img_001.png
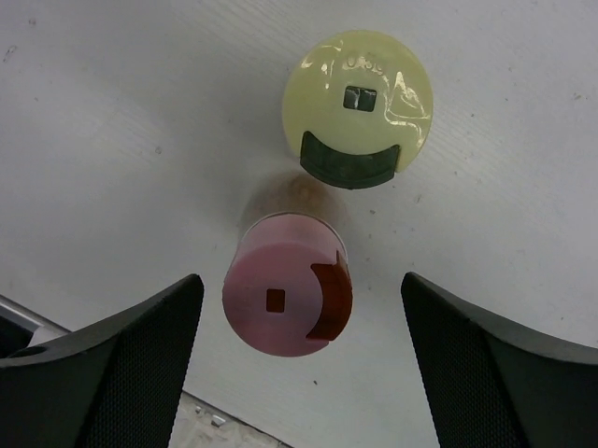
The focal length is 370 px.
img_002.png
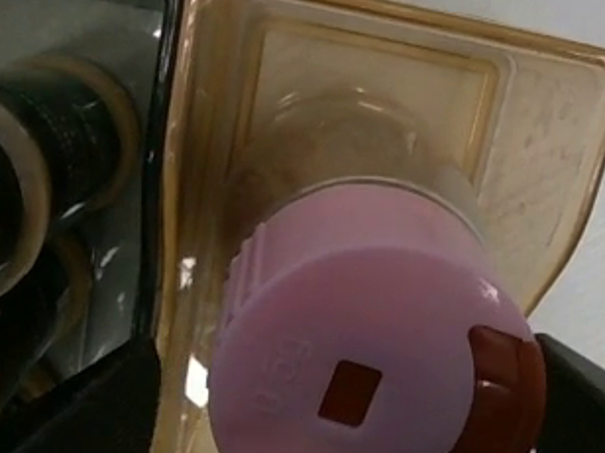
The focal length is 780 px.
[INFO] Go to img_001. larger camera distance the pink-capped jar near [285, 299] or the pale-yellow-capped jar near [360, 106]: The pink-capped jar
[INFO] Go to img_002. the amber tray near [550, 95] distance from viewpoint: 163 mm
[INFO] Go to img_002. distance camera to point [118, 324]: 220 mm
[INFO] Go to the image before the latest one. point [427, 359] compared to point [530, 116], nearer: Point [427, 359]
